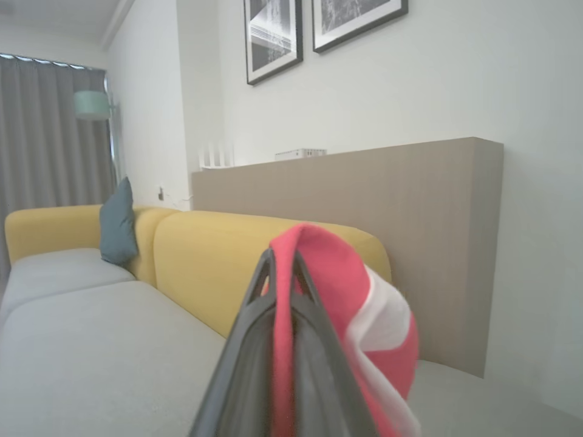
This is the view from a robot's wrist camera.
Question: What's the range from the camera to the spot at (53, 230) in centimeters?
Answer: about 217.0 centimeters

Question: I'd like to know which is nearer the camera: the spot at (515, 332) or the spot at (79, 33).
Answer: the spot at (515, 332)

Question: How far is the spot at (475, 415) away from the spot at (79, 33) in centimeters?
Answer: about 410.9 centimeters

Question: Need to know if the spot at (113, 16) is further from the camera than the spot at (29, 366). Reply YES or NO.
Answer: YES

Question: depth from camera for the spot at (59, 318)
I need it in centimeters.
Answer: about 93.9 centimeters

Question: Estimate the distance from the camera to the spot at (475, 415). I need it in centimeters.
Answer: about 50.9 centimeters

